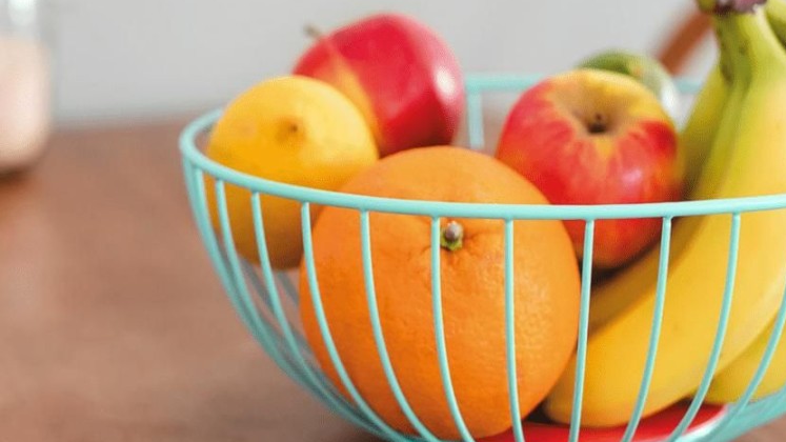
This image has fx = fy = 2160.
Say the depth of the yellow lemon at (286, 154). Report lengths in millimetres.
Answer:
Its depth is about 810 millimetres.
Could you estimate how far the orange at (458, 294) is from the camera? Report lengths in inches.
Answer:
Estimated at 29.6 inches.
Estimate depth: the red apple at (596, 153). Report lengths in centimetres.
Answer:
I'd say 79.6 centimetres.
